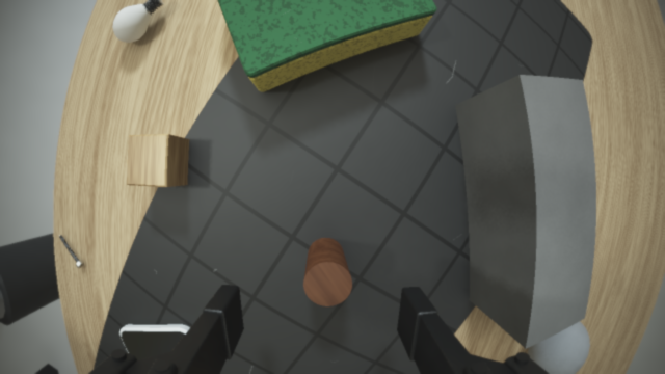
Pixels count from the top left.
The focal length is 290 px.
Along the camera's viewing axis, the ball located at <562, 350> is 0.142 m out.
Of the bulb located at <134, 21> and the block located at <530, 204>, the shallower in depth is the block.
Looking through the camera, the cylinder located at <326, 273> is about 0.126 m away.
